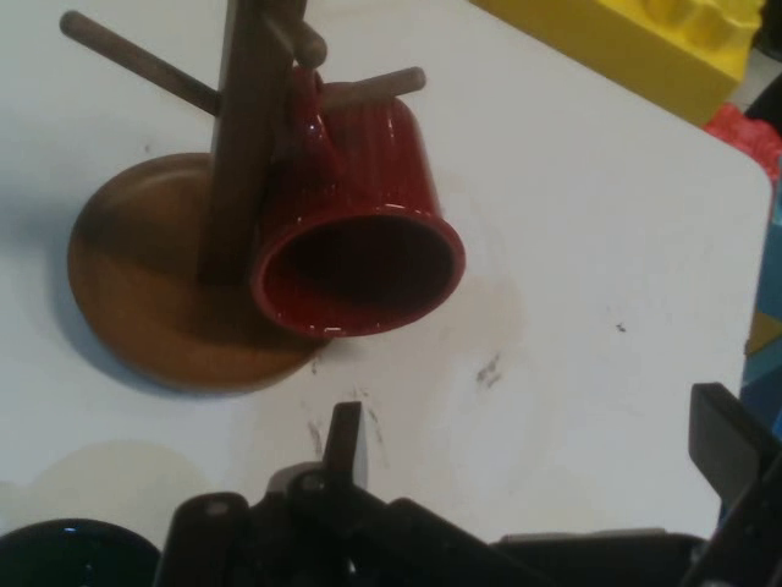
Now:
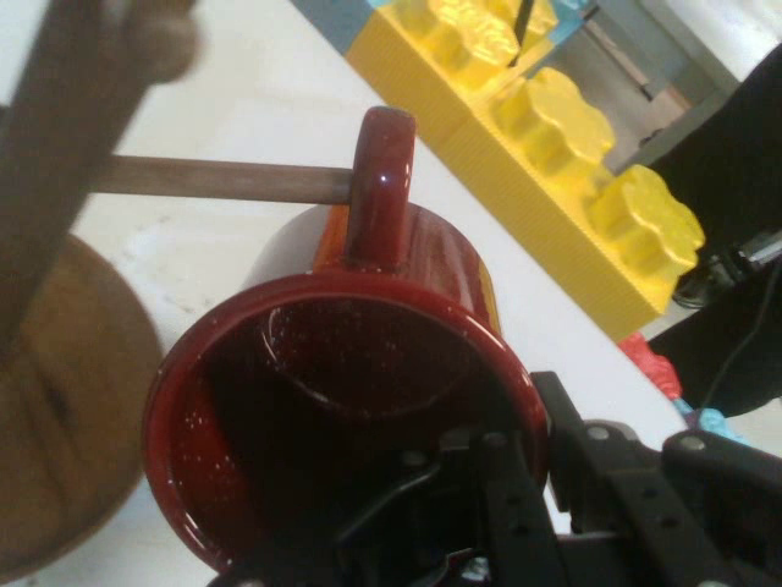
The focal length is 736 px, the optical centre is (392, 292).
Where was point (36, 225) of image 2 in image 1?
[258, 160]
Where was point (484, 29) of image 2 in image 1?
out of view
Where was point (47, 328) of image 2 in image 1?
hidden
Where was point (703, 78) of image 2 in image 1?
out of view
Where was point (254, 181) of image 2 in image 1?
[369, 94]
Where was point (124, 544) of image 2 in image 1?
[354, 349]
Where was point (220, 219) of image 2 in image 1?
hidden
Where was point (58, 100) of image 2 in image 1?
[258, 86]
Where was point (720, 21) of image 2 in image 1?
out of view
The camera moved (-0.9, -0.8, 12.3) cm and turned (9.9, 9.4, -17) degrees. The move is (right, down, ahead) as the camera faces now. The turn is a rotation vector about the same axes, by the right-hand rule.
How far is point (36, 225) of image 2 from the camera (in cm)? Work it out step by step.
Match in image 1: (258, 160)
Lens distortion: small
Corrected for the turn = (258, 160) rotated by (-9.9, -9.4, 17) degrees = (161, 232)
Shift in x = 161 - 36 = 125 px
Pixels from centre = 161 - 392 = -231 px
Depth = (focal length × move right - pixels from centre × move ahead) / shift = (736 × (-0.9) - (-231) × 12.3) / 125 = (-662.4 - (-2841.3)) / 125 = 2178.9 / 125 = 17.4 cm
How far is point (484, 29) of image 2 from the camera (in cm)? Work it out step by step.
Match in image 1: out of view, so can't triangulate
Depth by eye ≈ 82.1 cm
